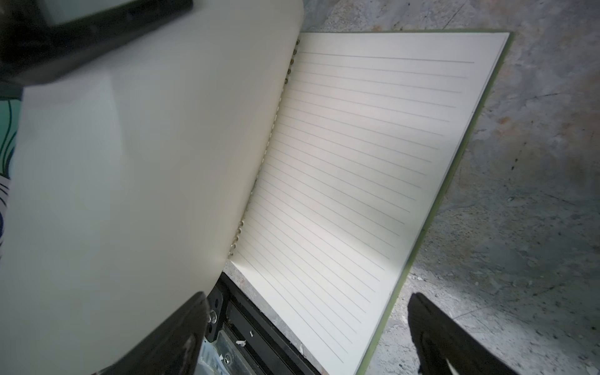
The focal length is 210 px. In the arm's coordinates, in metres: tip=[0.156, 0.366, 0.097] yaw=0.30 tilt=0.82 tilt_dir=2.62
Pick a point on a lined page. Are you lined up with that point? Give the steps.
Lined page: at (382, 95)
Where the gripper would land if it went straight down: (372, 264)
Error right in the image ≈ 0.011 m
Error up in the image ≈ 0.126 m
Image right, in the arm's axes = (cos(yaw), sin(yaw)) = (cos(0.30), sin(0.30)) = (0.955, 0.296)
Image up, in the arm's axes = (-sin(yaw), cos(yaw)) = (-0.296, 0.955)
Move = error right * image right + error up * image up = 0.011 * (0.955, 0.296) + 0.126 * (-0.296, 0.955) = (-0.027, 0.124) m
Target = tip + move = (0.156, 0.366) + (-0.027, 0.124) = (0.129, 0.490) m
Length of the move = sqrt((-0.027)^2 + 0.124^2) = 0.127 m
Lined up (within 0.02 m)? 0.127 >= 0.02, so no
